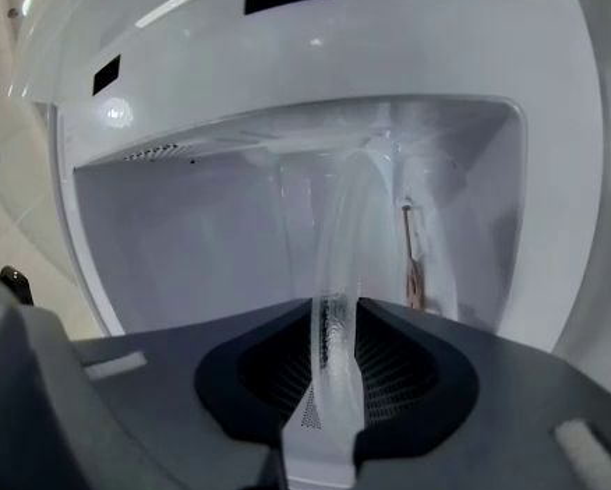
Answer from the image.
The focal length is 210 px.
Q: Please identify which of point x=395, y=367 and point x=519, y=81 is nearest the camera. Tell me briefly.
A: Point x=519, y=81.
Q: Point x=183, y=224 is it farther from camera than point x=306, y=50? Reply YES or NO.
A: YES
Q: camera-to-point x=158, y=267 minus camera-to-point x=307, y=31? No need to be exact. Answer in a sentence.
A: Depth difference is 4 inches.
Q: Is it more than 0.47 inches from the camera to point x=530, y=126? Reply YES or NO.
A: YES
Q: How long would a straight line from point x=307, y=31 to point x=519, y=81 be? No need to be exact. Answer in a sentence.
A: It's about 2 inches.
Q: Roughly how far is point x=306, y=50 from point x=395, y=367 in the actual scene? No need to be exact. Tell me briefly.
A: Close to 4 inches.
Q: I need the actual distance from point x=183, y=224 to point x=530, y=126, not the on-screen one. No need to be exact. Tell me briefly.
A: Looks like 8 inches.
